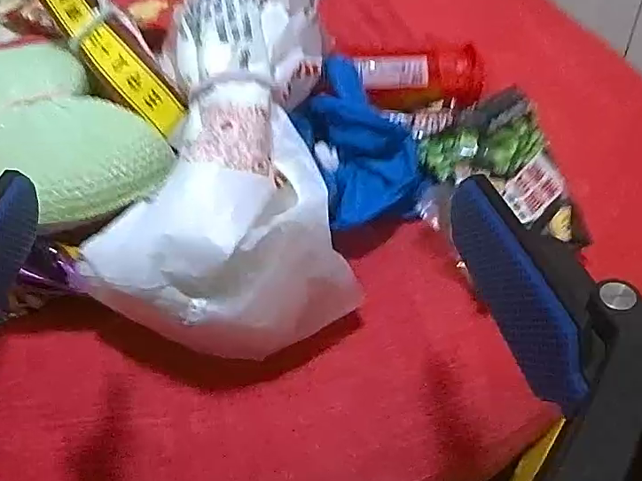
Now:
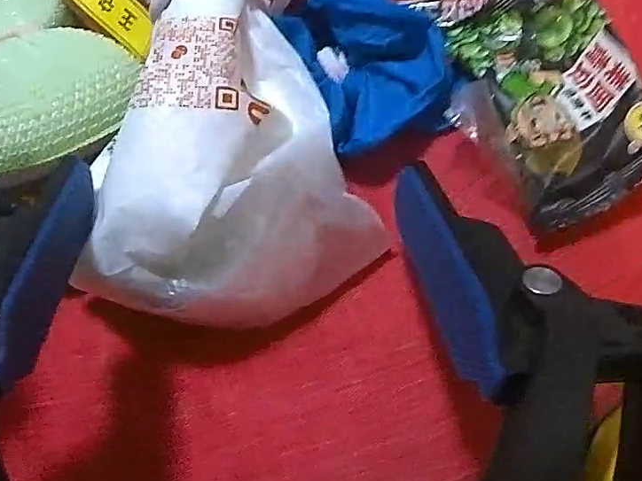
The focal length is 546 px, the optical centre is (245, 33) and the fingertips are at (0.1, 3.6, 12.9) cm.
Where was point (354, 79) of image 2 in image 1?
[343, 171]
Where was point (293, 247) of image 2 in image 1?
[292, 290]
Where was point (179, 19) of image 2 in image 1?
[224, 102]
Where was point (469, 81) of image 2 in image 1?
[433, 184]
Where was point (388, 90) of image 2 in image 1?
[370, 183]
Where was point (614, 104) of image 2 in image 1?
[544, 208]
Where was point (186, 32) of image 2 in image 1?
[231, 112]
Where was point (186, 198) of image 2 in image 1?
[224, 233]
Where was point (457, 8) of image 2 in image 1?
[426, 122]
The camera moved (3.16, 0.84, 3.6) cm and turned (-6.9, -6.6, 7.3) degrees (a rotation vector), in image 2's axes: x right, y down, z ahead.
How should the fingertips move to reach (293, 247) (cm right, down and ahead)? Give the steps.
Match in image 1: (292, 290)
Lens distortion: too large to triangulate
Estimated depth ≈ 11.1 cm
Right of the camera ≈ 1.0 cm
Down from the camera ≈ 4.6 cm
Offset = (right, down, depth) - fingertips = (1.0, 4.6, 11.1) - (0.1, 3.6, 12.9) = (0.9, 1.0, -1.8) cm
Would closing now pinch that exact spot? yes
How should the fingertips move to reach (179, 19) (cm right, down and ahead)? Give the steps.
Match in image 1: (224, 102)
Lens distortion: small
With the camera's turn undone = (224, 102) rotated by (6.9, 6.6, -7.3) degrees = (292, 34)
Parallax in x = 292 - 179 = 113 px
Pixels from centre = 292 - 245 = 47 px
Depth = (focal length * move right - pixels from centre * move ahead) / parallax = (546 * 3.16 - 47 * 3.6) / 113 = (1725.36 - 169.2) / 113 = 1556.16 / 113 = 13.8 cm
Right of the camera = (x - centre x) * depth / focal length = (179 - 245) * 13.8 / 546 = -1.7 cm
Down from the camera = (y - centre y) * depth / focal length = (19 - 33) * 13.8 / 546 = -0.4 cm
Offset = (right, down, depth) - fingertips = (-1.7, -0.4, 13.8) - (0.1, 3.6, 12.9) = (-1.8, -4.0, 0.9) cm
Would closing now pinch that exact spot? no
